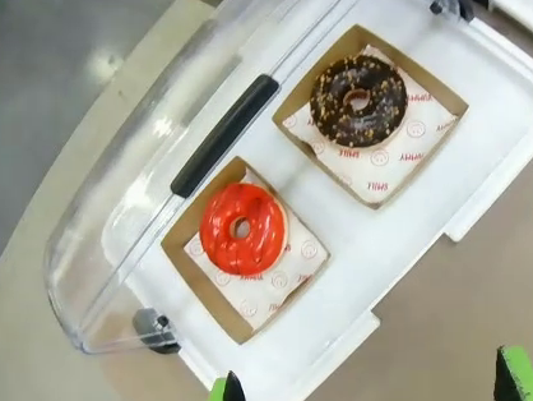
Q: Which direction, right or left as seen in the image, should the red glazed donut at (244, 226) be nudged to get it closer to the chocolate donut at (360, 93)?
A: Right
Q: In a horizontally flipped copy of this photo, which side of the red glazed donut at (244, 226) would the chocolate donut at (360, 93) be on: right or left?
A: Left
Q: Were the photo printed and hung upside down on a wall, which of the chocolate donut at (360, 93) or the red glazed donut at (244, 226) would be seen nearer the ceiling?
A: The red glazed donut
